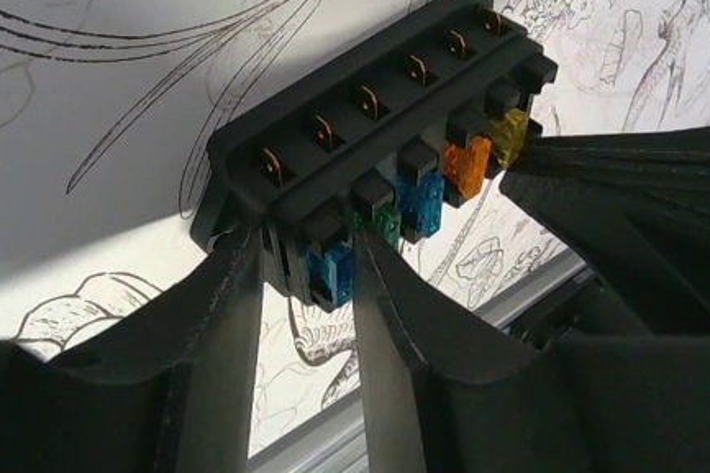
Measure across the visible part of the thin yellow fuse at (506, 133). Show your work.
Real size ≈ 1.5 cm
Opposite edges: (500, 164), (511, 109)
Apparent size = sqrt((511 - 500)^2 + (164 - 109)^2) = 56 px
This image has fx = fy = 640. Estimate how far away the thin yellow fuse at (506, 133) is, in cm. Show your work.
Distance = focal length * real size / apparent size = 640 * 1.5 / 56 = 17.1 cm
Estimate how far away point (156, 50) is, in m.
0.12
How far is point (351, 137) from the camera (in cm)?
14.9
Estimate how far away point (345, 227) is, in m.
0.14
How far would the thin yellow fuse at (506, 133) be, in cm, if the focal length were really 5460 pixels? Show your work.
Distance = focal length * real size / apparent size = 5460 * 1.5 / 56 = 146.2 cm
